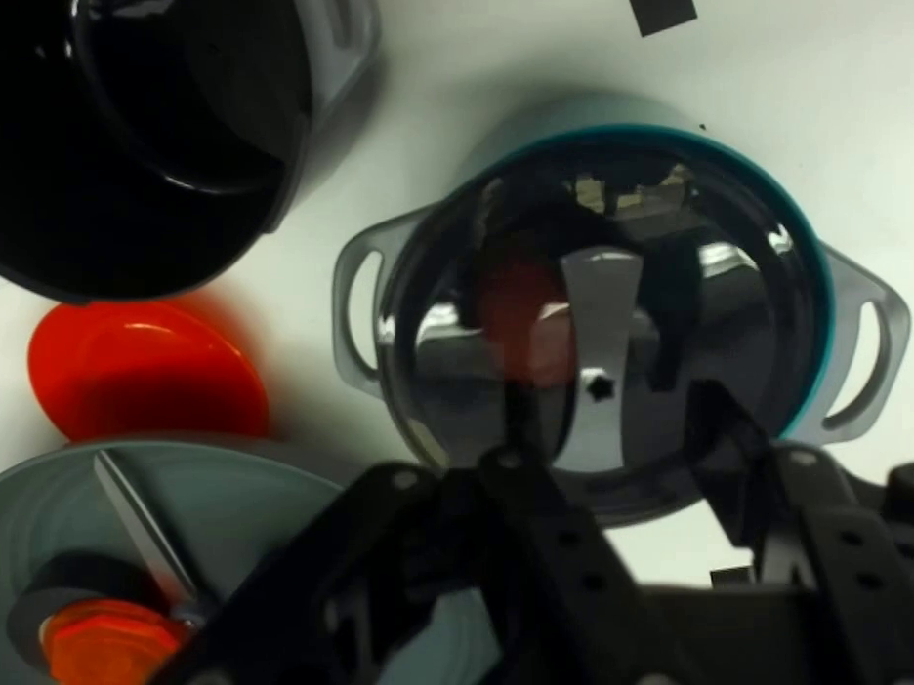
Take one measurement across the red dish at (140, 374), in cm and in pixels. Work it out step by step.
True span ≈ 9.1 cm
Opposite edges: (27, 371), (256, 366)
Span in the image = sqrt((256 - 27)^2 + (371 - 366)^2) = 229 px
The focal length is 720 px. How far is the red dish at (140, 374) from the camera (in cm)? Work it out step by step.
Distance from the camera = focal length * true span / span in the image = 720 * 9.1 / 229 = 28.6 cm
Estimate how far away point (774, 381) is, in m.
0.182
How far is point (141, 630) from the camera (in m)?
0.307
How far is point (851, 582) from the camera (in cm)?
8.8
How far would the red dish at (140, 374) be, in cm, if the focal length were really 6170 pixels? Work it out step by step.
Distance from the camera = focal length * true span / span in the image = 6170 * 9.1 / 229 = 245.2 cm
